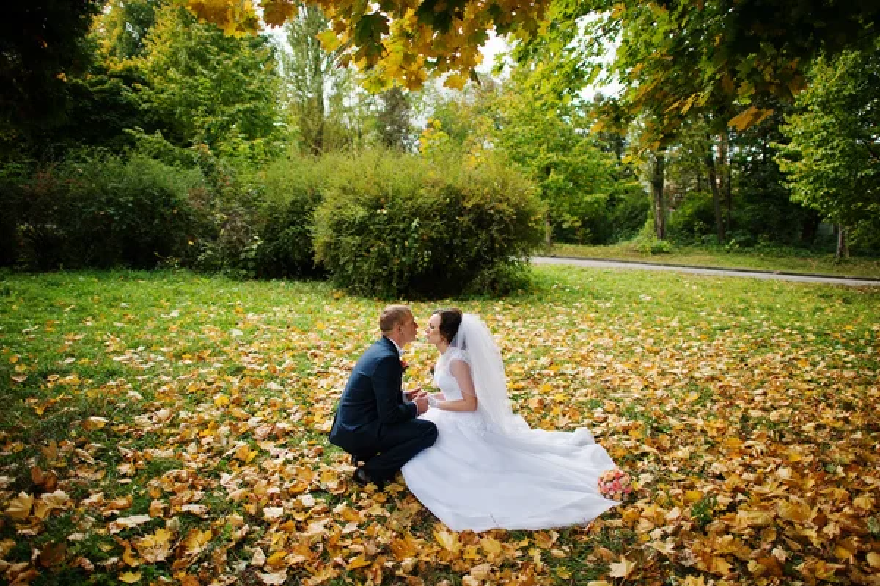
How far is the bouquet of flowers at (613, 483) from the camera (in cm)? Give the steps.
Edges: (598, 485), (632, 485)
True size: about 23.6 cm
Size in the image = 632 - 598 = 34 px
Focal length: about 500 px
Depth = focal length * true size / size in the image = 500 * 23.6 / 34 = 347.1 cm
